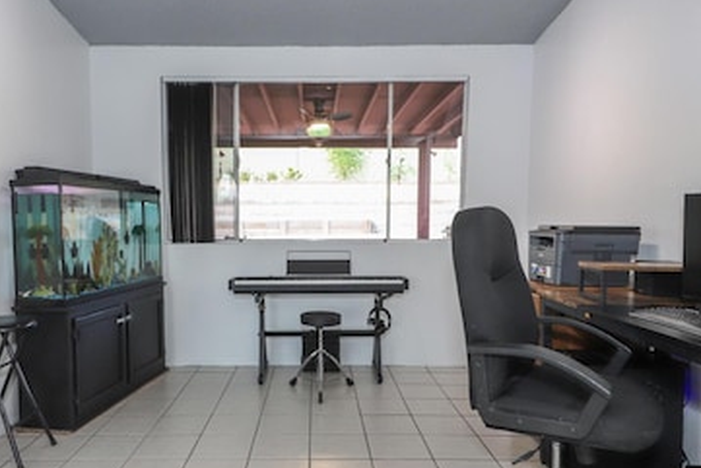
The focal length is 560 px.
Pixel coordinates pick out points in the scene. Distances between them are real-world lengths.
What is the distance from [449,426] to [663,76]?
2.16 meters

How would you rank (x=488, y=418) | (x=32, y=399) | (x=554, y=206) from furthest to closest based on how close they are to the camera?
(x=554, y=206) → (x=32, y=399) → (x=488, y=418)

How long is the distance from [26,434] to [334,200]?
10.7ft

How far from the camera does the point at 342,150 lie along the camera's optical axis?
18.4ft

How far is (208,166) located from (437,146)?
81.7 inches

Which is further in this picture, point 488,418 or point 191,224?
point 191,224

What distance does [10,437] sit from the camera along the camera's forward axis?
2.45 meters

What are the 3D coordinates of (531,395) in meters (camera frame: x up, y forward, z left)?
(-0.56, 1.96, -0.62)

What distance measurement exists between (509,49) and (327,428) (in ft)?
11.1

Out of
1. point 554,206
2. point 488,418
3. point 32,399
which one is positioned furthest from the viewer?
point 554,206

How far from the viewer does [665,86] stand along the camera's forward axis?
295cm

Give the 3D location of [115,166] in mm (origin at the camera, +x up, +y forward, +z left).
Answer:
(557, 4477, 1958)

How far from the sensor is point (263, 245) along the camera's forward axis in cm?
461

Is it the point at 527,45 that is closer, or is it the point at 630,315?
the point at 630,315

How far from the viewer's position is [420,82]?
482 centimetres

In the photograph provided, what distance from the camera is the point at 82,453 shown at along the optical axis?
2737mm

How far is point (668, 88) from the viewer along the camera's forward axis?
115 inches

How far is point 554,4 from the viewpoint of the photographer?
409 cm

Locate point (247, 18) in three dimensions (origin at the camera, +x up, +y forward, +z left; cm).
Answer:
(154, 406, 76)

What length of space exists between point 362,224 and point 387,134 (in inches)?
33.2

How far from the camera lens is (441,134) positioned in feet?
17.2

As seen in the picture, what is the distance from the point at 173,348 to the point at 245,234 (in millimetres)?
1160
